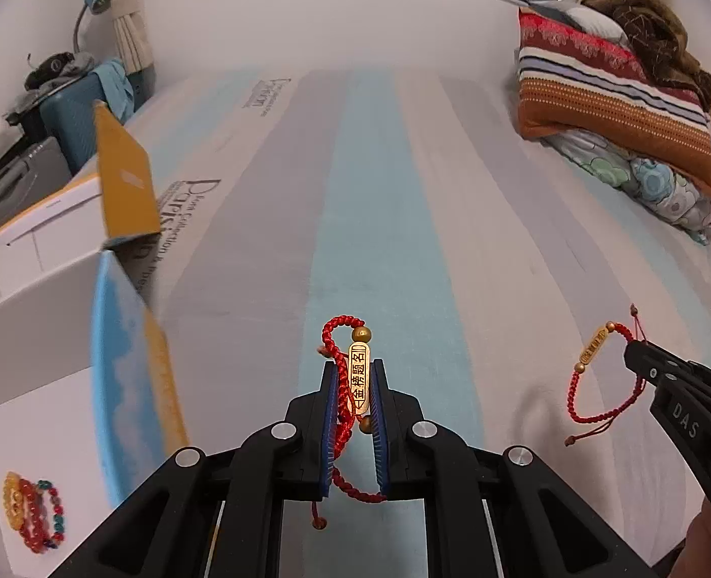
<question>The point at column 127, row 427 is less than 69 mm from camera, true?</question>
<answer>no</answer>
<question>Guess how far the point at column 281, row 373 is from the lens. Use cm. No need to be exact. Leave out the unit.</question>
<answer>24</answer>
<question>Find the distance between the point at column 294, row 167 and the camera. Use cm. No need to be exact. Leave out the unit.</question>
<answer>48</answer>
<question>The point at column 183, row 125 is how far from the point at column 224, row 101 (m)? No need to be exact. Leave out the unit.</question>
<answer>0.15</answer>
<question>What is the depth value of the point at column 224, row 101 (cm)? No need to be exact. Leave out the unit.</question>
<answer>71</answer>
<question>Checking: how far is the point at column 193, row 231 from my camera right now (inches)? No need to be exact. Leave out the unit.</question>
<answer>14</answer>
